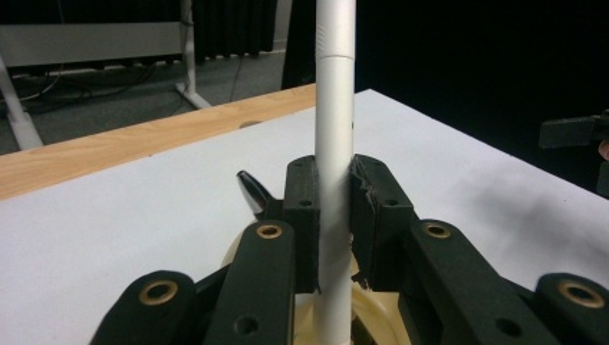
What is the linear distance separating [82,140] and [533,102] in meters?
0.75

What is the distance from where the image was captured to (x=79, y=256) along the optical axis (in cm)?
21.1

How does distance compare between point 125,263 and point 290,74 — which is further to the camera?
point 290,74

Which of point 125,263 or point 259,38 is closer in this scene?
point 125,263

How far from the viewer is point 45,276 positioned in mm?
196

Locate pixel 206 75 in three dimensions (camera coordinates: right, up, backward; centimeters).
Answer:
(-64.1, 63.6, -202.6)

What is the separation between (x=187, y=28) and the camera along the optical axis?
148.2 cm

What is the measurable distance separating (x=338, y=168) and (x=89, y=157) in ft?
1.08

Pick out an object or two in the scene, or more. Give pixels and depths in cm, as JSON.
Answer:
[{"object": "white pen", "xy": [333, 130], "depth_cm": 9.2}]

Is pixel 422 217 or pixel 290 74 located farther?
pixel 290 74

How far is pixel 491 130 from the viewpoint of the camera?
0.67 m

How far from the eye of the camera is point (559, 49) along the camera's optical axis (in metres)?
0.56

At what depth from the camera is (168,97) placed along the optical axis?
1708mm

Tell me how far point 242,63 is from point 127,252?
2274 mm

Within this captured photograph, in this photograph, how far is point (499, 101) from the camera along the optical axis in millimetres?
648

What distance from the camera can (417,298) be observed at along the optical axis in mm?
68

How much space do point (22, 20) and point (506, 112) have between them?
1.68 m

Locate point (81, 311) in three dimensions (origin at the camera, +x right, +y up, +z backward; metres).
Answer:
(-0.132, -0.082, -0.183)
